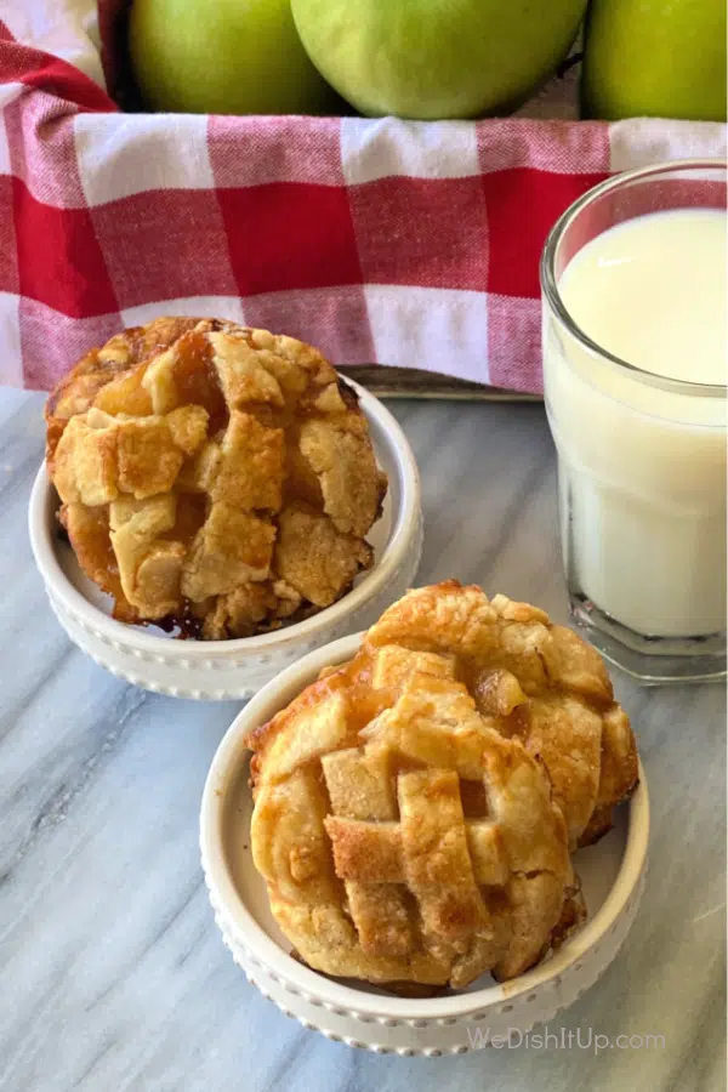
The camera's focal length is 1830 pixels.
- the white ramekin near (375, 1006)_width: 0.097 meters
